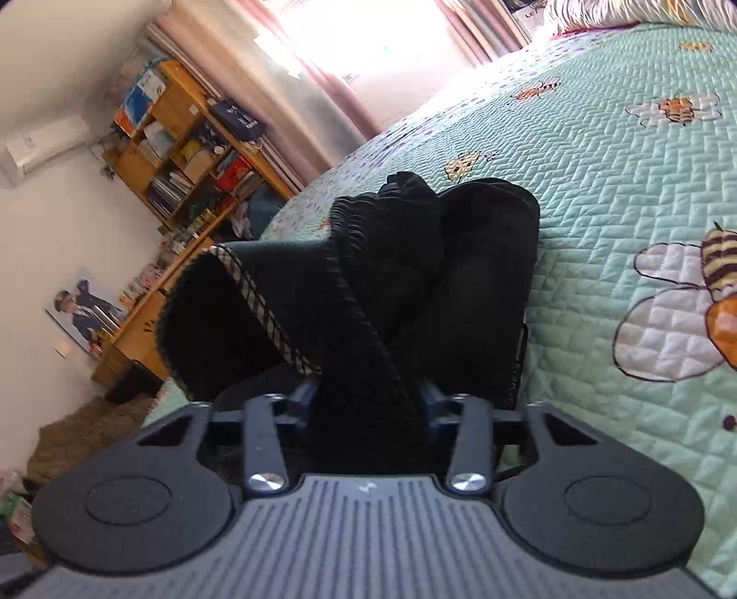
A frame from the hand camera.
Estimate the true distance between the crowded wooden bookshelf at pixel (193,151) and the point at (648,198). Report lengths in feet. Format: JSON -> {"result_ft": 8.8}
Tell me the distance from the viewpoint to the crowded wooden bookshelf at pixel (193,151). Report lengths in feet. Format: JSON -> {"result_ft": 7.1}
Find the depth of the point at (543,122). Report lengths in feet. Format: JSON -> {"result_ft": 1.4}
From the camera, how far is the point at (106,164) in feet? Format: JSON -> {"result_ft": 6.7}
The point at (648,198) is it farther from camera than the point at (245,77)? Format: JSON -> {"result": false}
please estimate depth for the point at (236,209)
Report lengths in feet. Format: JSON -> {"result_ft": 7.7}
